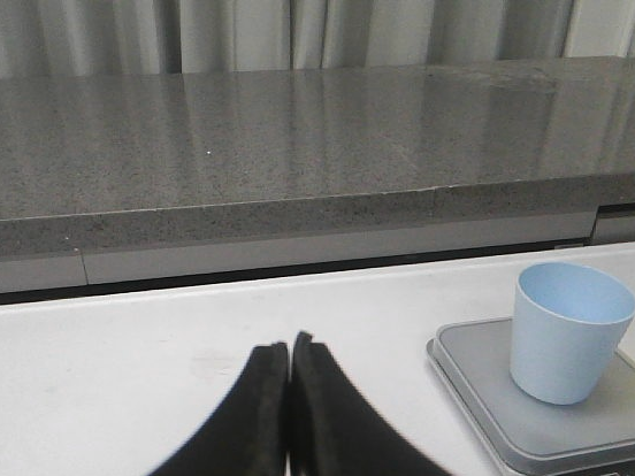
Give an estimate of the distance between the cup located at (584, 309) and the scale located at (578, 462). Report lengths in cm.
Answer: about 10.7 cm
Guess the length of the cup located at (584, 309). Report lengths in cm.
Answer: about 10.0 cm
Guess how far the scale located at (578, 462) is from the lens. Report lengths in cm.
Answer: about 37.3 cm
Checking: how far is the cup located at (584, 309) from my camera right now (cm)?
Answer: about 41.3 cm
